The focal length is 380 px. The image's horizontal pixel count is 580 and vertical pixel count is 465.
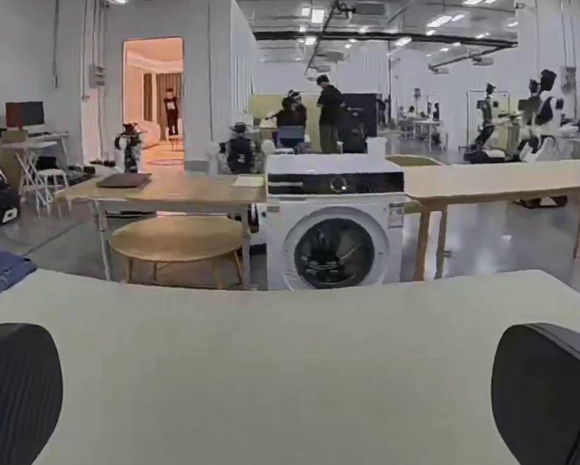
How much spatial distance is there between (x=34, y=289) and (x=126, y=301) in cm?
30.7

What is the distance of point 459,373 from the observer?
29.13 inches

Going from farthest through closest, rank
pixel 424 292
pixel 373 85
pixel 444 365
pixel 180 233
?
pixel 373 85
pixel 180 233
pixel 424 292
pixel 444 365

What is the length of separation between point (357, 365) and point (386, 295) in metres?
0.354

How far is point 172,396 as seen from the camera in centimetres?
68.8

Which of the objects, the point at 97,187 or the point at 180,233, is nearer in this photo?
the point at 97,187

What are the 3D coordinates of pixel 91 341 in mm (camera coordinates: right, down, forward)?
(-460, 279, 826)

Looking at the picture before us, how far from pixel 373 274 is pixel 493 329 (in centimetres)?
82.3

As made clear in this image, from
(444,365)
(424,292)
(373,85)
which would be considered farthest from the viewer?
(373,85)

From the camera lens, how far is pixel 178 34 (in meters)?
5.624

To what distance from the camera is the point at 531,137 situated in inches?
151.18

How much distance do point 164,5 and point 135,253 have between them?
551.0 centimetres

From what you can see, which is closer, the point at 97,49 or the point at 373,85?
the point at 97,49

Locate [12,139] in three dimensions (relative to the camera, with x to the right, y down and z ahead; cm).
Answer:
(-369.0, -103.3, 413.7)

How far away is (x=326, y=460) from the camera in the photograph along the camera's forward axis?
0.559m

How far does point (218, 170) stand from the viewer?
2977 millimetres

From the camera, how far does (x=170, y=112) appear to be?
6220mm

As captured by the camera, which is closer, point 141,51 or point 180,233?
point 180,233

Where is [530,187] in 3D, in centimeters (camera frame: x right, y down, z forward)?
(113.9, -15.6, 160.3)

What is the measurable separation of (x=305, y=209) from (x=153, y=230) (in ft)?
3.256

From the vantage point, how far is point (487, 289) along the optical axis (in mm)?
1077

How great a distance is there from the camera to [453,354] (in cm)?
80.6

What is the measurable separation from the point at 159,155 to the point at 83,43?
2.338 metres
